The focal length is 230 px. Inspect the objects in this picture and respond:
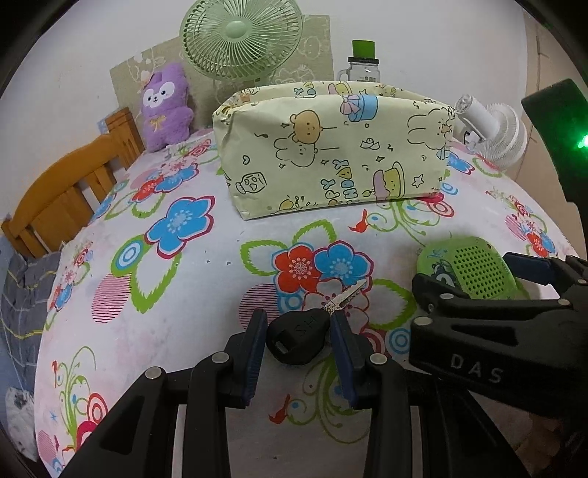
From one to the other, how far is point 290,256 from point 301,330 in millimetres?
63

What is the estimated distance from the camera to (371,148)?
15.1 centimetres

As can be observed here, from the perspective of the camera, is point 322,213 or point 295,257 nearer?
point 295,257

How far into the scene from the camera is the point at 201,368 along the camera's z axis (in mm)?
69

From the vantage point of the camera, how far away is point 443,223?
0.175 metres

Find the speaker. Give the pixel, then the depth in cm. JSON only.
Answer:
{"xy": [474, 265], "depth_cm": 13.1}

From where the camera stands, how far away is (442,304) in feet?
0.284

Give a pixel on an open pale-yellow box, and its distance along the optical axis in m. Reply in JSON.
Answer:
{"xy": [331, 154], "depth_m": 0.153}

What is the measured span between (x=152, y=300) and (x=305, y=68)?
629 millimetres

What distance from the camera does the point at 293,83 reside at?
22.2 cm

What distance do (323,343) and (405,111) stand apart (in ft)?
0.558

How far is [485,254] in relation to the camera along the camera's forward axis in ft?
0.447

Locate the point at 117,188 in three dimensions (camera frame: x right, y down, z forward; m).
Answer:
(-0.351, -0.135, 0.324)

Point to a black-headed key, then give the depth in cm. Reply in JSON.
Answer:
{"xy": [294, 340], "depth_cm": 11.5}

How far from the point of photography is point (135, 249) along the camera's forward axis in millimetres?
195

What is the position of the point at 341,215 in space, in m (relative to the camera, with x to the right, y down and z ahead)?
(0.040, -0.036, 0.192)

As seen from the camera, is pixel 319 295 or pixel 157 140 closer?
pixel 319 295

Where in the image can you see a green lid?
[364,49]

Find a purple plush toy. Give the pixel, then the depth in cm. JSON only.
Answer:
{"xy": [167, 107], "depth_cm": 36.5}

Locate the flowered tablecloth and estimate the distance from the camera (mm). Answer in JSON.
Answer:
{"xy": [206, 279], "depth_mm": 161}

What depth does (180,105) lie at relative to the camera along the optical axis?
384mm

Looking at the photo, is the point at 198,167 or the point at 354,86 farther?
the point at 198,167

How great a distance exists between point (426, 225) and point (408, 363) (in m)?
0.124
